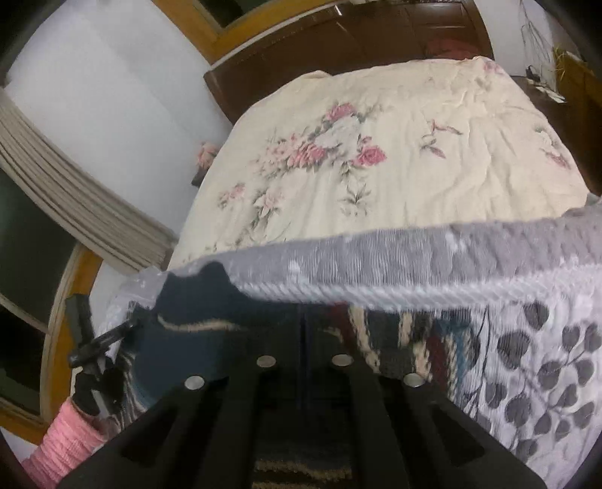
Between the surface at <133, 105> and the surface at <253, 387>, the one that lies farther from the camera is the surface at <133, 105>.
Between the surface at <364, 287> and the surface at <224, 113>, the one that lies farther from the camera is the surface at <224, 113>.
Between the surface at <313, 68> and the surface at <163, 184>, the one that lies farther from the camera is the surface at <163, 184>.
